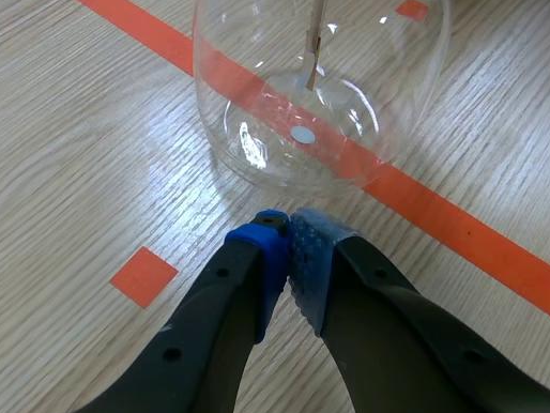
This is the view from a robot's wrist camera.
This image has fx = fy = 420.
whats closer to the camera the spot at pixel (x=510, y=197) or the spot at pixel (x=543, y=45)
A) the spot at pixel (x=510, y=197)
B) the spot at pixel (x=543, y=45)

A) the spot at pixel (x=510, y=197)

whats closer to the camera the spot at pixel (x=479, y=41) or the spot at pixel (x=456, y=384)
A) the spot at pixel (x=479, y=41)
B) the spot at pixel (x=456, y=384)

B) the spot at pixel (x=456, y=384)

whats closer to the camera the spot at pixel (x=65, y=332) or the spot at pixel (x=27, y=128)
A) the spot at pixel (x=65, y=332)
B) the spot at pixel (x=27, y=128)

A) the spot at pixel (x=65, y=332)

Checking: how far is the spot at pixel (x=200, y=157) from my camera right now?
A) 0.096 m
B) 0.047 m
C) 0.195 m
D) 0.023 m

C) 0.195 m

